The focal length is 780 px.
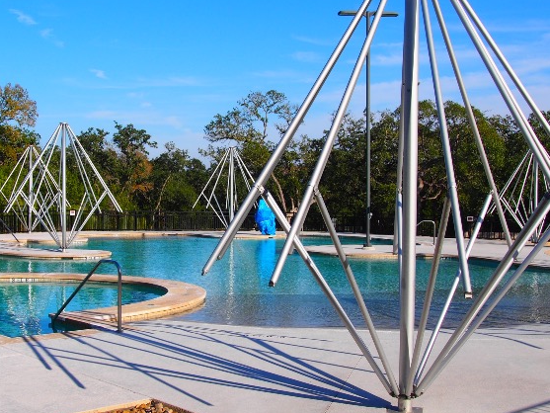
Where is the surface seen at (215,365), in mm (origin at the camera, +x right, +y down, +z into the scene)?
(-614, 1637, 7998)

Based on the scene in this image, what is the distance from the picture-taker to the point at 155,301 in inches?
472

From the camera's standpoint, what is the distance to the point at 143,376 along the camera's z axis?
7.35 meters

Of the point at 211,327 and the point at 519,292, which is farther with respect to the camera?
the point at 519,292

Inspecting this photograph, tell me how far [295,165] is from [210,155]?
7.97 metres

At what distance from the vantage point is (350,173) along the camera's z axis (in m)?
42.8

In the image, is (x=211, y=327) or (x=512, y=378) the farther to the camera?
(x=211, y=327)

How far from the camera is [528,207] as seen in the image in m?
29.8

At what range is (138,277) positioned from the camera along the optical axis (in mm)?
16627

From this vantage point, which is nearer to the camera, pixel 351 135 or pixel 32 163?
pixel 32 163

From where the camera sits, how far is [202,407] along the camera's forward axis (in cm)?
633

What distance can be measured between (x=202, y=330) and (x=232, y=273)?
31.4 ft

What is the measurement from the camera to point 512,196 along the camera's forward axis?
27640 mm

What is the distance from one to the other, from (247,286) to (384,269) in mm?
5815

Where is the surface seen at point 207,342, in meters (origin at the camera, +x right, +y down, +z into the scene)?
(-0.81, 1.63, 9.27)

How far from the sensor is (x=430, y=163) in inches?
1583

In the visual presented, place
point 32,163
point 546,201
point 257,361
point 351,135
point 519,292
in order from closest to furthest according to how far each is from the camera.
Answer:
point 546,201 → point 257,361 → point 519,292 → point 32,163 → point 351,135

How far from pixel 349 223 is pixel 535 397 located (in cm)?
3592

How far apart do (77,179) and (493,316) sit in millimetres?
31006

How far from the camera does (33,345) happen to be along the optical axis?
345 inches

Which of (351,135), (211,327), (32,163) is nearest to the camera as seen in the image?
(211,327)

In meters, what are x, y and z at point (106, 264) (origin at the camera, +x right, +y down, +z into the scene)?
(-4.40, 1.51, 19.99)

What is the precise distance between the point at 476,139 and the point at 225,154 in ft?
97.3
